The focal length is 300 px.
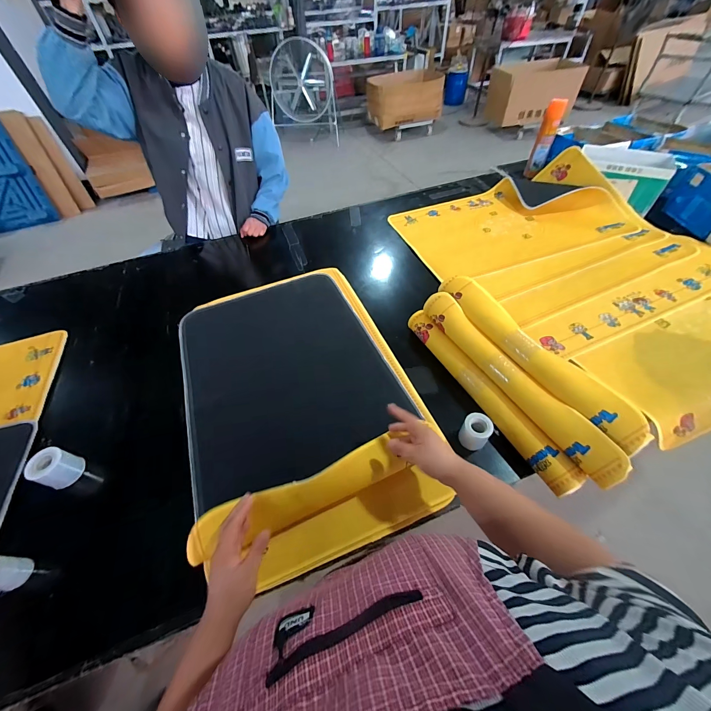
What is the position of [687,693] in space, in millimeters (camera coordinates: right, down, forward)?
(180, 184, 162)

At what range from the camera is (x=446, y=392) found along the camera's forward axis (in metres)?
0.723

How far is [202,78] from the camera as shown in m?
0.968

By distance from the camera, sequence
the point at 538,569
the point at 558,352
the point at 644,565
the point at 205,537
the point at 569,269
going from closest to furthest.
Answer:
1. the point at 538,569
2. the point at 205,537
3. the point at 558,352
4. the point at 569,269
5. the point at 644,565

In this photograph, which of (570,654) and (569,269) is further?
(569,269)

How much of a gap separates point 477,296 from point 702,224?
3.728 ft

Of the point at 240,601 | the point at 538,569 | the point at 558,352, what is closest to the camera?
the point at 538,569

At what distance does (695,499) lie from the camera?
51.13 inches

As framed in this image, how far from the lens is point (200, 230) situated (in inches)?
48.16

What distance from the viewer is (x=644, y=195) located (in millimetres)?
1164

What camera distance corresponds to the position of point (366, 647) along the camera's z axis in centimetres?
22.9

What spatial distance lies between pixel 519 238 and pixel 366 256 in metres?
0.574

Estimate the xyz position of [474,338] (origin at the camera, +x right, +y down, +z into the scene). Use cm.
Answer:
(27.6, -3.9, 69.0)

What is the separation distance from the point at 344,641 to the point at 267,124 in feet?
4.631

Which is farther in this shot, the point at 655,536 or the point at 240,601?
the point at 655,536

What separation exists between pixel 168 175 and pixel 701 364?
67.88 inches

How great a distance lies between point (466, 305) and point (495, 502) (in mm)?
449

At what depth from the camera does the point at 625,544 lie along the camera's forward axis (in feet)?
4.212

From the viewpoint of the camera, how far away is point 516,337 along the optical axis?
2.134 feet

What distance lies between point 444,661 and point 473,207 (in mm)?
1462

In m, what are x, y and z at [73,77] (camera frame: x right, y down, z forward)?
(-0.789, -0.777, 0.836)

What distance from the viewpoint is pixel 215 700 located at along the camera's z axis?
0.811 feet

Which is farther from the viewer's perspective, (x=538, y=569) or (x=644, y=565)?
(x=644, y=565)
